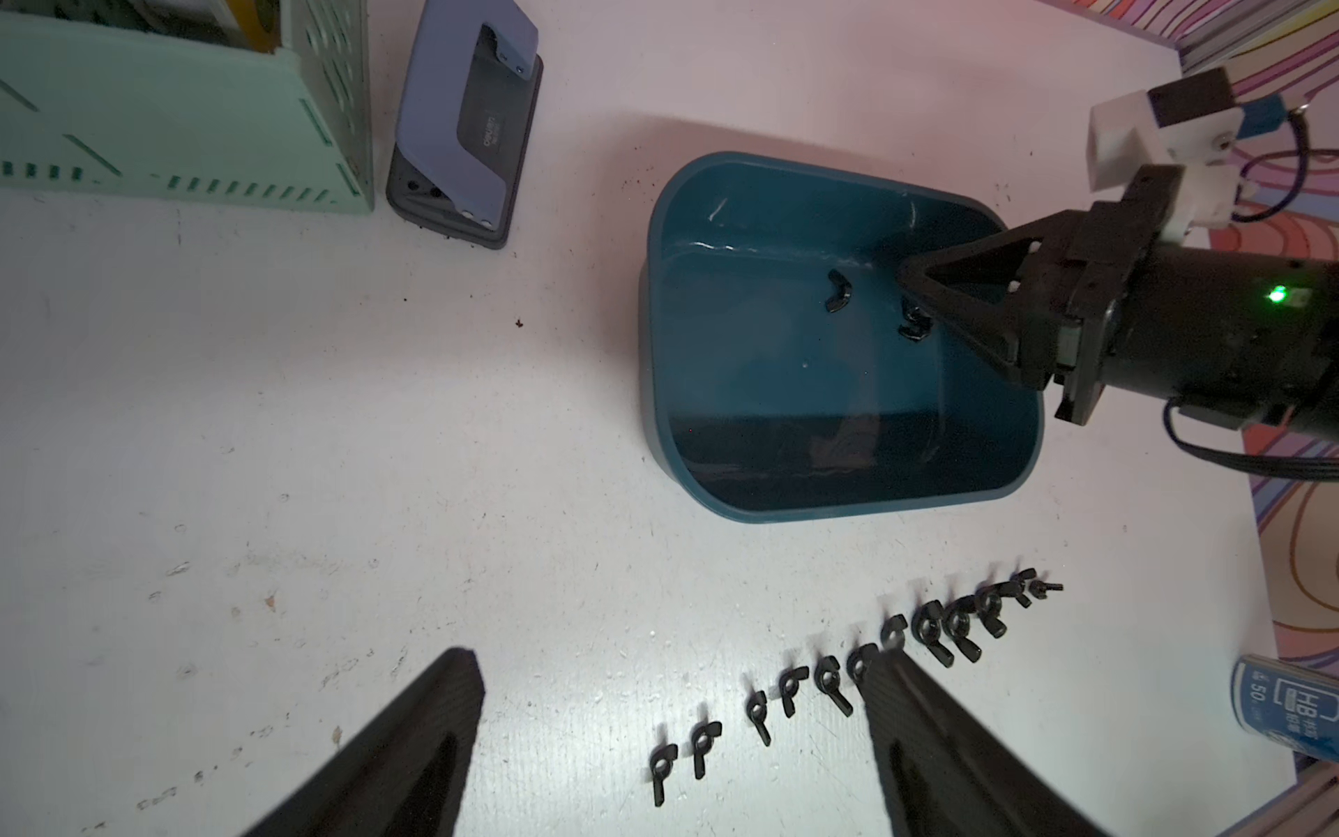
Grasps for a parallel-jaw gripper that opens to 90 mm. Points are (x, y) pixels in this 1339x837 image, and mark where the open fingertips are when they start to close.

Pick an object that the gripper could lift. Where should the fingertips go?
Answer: [[902, 568], [948, 691]]

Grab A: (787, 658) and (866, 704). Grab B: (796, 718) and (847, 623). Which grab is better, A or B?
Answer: B

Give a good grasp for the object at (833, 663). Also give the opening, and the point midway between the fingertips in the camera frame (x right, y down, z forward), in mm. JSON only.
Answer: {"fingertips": [[799, 623], [859, 734]], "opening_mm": 77, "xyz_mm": [95, 151, 282]}

